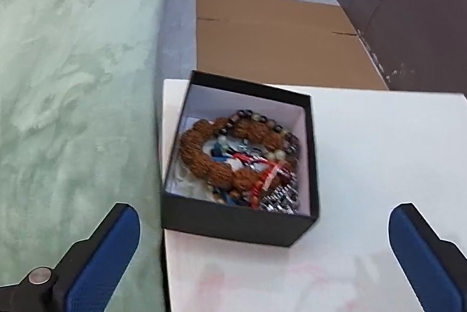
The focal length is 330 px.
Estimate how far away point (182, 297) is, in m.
0.20
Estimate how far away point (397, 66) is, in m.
1.10
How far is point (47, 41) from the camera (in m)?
0.33
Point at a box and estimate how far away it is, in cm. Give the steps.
Position in the image: (213, 97)
Edges: (233, 240), (263, 84)
Span in pixels = sqrt((263 - 233)^2 + (240 - 84)^2) = 159 px
True span ≈ 12.7 cm
Depth = focal length * true span / span in pixels = 330 * 12.7 / 159 = 26.4 cm
